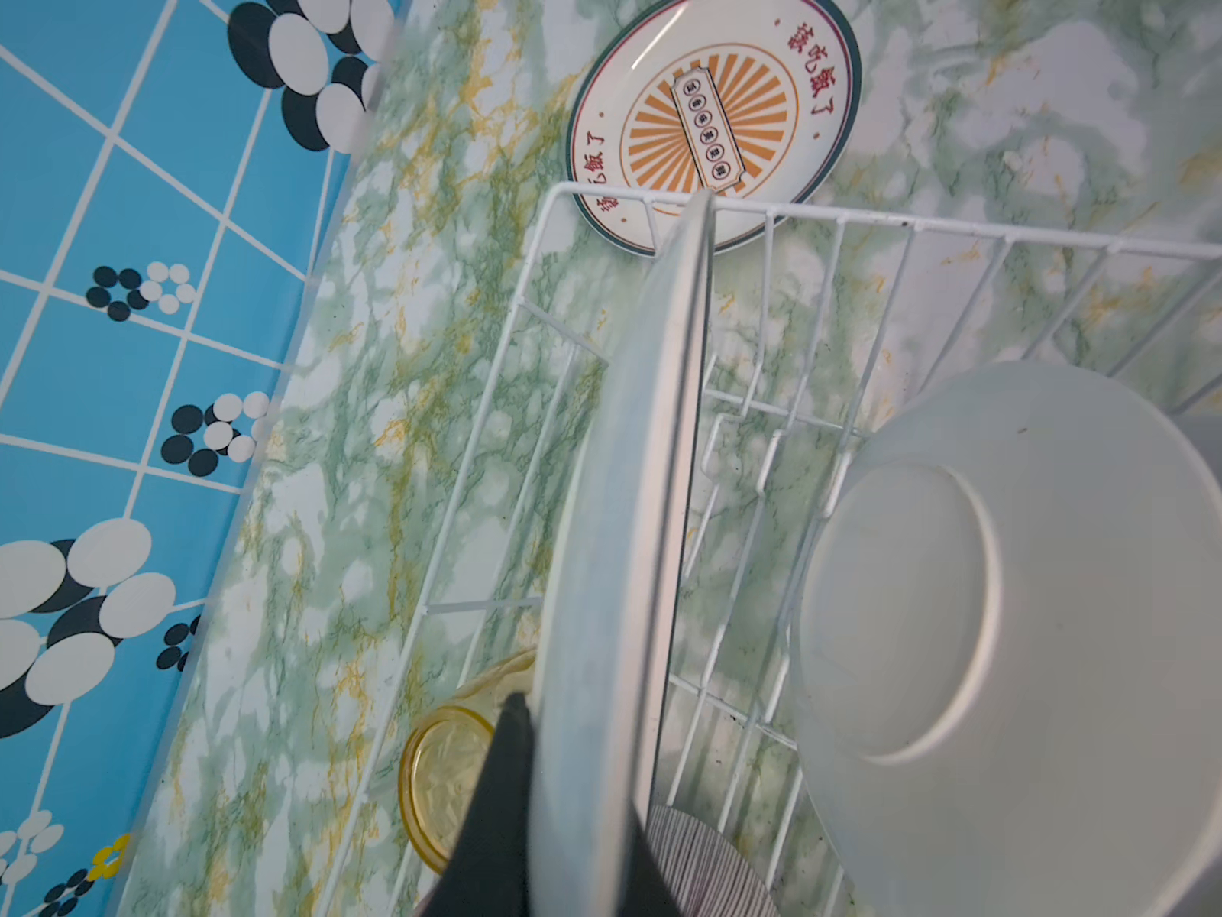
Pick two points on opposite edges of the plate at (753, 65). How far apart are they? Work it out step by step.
True size ≈ 17.4 cm
Opposite edges: (586, 78), (856, 106)
Size in pixels = √((856 - 586)² + (106 - 78)²) = 271 px
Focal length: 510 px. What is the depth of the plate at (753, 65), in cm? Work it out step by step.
Depth = focal length × true size / size in pixels = 510 × 17.4 / 271 = 32.7 cm
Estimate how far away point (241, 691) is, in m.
0.434
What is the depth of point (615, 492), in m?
0.074
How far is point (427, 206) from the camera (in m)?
0.434
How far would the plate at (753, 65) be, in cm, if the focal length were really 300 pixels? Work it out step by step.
Depth = focal length × true size / size in pixels = 300 × 17.4 / 271 = 19.3 cm
